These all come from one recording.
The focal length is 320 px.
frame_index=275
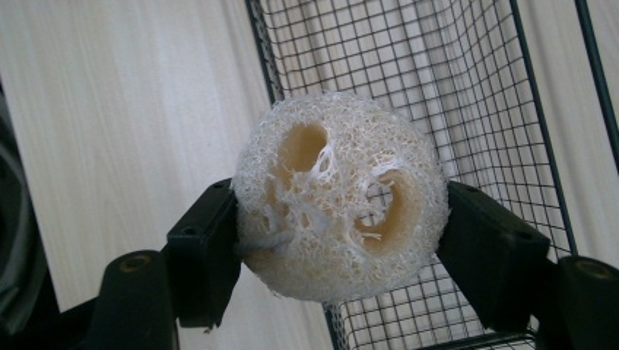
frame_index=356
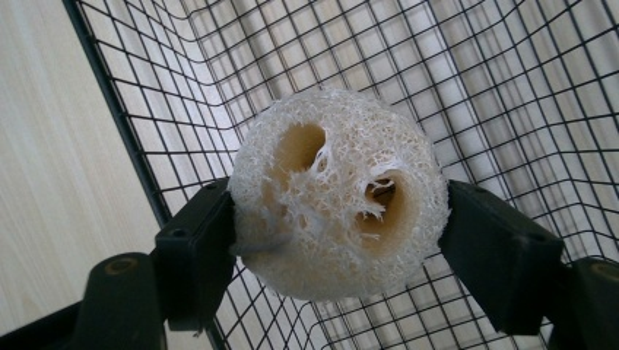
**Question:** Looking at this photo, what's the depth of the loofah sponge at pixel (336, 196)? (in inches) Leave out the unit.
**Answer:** 2.9

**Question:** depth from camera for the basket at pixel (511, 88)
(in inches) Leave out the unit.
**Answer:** 5.9

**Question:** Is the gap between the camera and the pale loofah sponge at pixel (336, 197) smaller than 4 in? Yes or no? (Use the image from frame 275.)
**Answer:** Yes.

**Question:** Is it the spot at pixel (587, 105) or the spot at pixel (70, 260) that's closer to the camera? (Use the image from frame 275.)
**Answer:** spot at pixel (587, 105)

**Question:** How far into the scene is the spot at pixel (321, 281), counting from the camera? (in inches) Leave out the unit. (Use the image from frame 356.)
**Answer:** 2.9

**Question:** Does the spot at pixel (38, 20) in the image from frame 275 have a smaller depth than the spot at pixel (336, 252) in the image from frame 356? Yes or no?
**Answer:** No.

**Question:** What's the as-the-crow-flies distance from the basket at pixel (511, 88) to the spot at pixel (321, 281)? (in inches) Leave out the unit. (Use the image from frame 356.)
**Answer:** 5.4

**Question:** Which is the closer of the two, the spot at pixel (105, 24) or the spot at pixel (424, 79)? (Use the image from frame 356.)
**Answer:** spot at pixel (424, 79)

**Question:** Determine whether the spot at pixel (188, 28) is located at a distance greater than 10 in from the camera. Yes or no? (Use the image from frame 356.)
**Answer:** No.

